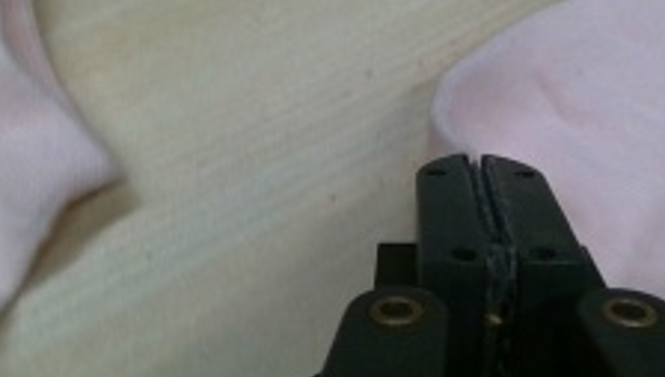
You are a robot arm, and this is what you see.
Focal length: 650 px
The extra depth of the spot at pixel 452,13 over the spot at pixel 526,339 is 0.068 m.
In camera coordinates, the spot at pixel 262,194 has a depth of 0.125 m.
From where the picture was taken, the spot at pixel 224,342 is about 0.114 m away.
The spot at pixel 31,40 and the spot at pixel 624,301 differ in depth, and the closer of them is the spot at pixel 624,301.
